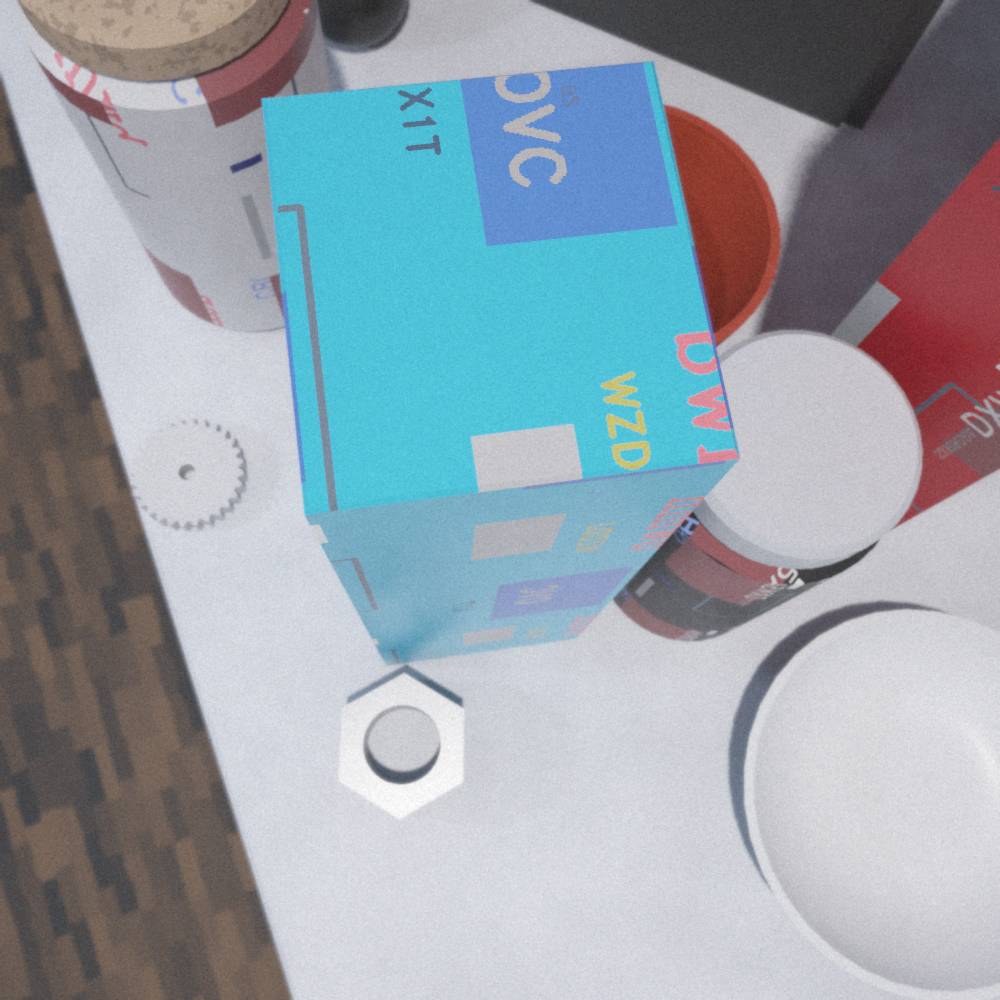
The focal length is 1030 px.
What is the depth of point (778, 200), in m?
0.404
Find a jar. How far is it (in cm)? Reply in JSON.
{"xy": [785, 487], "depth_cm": 23.3}
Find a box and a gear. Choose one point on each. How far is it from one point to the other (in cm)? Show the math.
Box: pixel (492, 348), depth ≈ 15.7 cm
Gear: pixel (180, 459), depth ≈ 35.6 cm
Difference in the image plane ≈ 11.0 cm
Depth difference = 35.6 − 15.7 = 19.9 cm
Distance = √(difference in the image plane² + depth difference²) = √(11.0² + 19.9²) = 22.7 cm
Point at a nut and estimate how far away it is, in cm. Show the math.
Pixel: (363, 725)
Edges: (340, 780), (463, 709)
Apparent size = √((463 − 340)² + (780 − 709)²) = 142 px
Actual size ≈ 4.4 cm
Distance = focal length × actual size ÷ apparent size = 1030 × 4.4 ÷ 142 = 31.9 cm
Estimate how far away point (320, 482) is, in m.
0.150
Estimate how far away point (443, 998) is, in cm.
32.3
